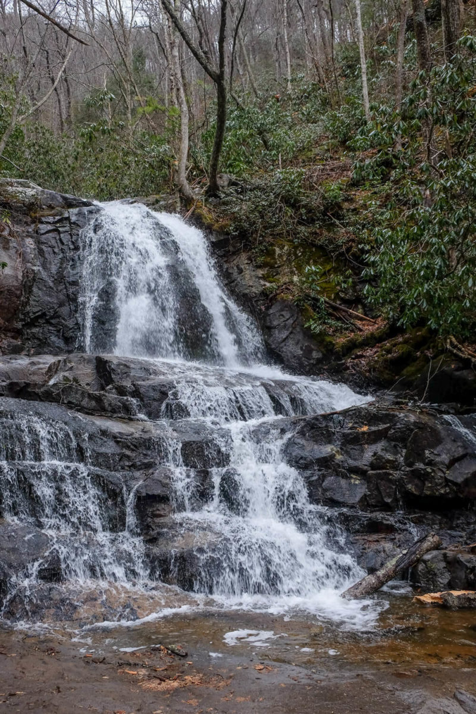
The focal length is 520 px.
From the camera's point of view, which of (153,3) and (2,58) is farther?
(153,3)

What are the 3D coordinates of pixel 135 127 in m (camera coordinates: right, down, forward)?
(-4.23, -9.47, 21.25)

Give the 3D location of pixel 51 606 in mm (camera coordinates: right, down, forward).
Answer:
(-1892, 2532, 5234)

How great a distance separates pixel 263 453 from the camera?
809 centimetres

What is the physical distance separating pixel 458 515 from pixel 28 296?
9959 mm

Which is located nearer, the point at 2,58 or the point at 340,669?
the point at 340,669

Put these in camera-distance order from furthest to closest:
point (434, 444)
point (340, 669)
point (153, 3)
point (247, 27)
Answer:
point (247, 27)
point (153, 3)
point (434, 444)
point (340, 669)

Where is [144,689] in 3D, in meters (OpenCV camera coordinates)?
(-0.63, 2.26, 3.51)

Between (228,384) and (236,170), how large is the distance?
9737mm

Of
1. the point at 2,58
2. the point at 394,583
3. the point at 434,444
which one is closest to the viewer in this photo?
the point at 394,583

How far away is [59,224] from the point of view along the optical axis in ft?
43.5

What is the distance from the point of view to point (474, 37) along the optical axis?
6.37 m

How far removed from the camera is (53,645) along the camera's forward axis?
4.41m

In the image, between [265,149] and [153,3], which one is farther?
[153,3]

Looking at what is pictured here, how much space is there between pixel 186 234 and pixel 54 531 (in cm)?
1024

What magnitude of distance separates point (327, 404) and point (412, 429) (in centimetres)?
284

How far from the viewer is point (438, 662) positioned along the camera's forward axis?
159 inches

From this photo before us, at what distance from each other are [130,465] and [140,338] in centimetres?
531

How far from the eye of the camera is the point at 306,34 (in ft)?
80.2

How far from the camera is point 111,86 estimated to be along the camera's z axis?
2923cm

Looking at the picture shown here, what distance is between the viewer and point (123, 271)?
42.6ft

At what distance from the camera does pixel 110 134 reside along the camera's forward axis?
16.8m

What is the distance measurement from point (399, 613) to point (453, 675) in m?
1.57
